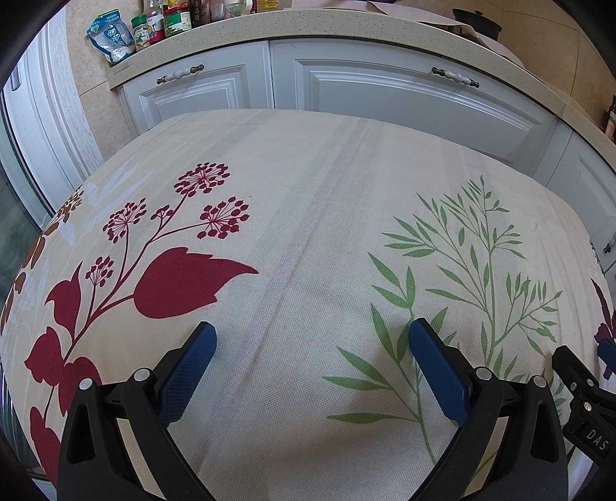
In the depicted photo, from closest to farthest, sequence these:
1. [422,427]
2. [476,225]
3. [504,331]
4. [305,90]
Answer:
[422,427] < [504,331] < [476,225] < [305,90]

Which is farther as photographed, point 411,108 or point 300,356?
point 411,108

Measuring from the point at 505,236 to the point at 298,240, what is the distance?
0.559 feet

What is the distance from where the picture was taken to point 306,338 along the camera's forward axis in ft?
0.35

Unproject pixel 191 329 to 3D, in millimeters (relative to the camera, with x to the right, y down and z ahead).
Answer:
(-63, 38, 109)

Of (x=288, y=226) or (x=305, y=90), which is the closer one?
(x=288, y=226)

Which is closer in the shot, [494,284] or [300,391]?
[300,391]

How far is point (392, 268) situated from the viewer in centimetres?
13.0

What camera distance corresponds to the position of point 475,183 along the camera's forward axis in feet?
0.62

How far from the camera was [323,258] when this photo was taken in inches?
5.31

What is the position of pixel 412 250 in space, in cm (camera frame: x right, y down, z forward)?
(6.3, -0.5, 13.8)

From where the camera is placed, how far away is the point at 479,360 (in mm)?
94

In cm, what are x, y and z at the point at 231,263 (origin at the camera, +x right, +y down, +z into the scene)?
(-4.7, 0.3, 13.4)

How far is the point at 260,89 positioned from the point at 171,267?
1.456 feet

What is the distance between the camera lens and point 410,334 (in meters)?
0.10

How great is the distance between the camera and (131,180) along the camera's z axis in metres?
0.20

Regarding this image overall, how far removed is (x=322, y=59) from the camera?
0.34 metres

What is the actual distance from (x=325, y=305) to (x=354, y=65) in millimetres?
476

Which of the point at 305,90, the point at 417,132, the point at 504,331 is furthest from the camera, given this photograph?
the point at 305,90

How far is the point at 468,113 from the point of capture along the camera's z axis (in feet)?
1.26

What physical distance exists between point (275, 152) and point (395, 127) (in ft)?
0.52

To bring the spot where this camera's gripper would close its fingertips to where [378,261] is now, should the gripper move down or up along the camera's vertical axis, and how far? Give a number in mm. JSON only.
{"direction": "up", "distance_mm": 33}

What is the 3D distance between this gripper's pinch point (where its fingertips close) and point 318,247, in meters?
0.04

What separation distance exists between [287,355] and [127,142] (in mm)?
694

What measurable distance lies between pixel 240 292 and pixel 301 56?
46.8cm

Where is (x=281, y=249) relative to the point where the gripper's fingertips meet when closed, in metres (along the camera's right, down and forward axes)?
(-0.018, -0.040, 0.009)

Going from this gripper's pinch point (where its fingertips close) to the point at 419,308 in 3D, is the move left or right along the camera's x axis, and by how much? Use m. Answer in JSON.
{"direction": "right", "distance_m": 0.058}
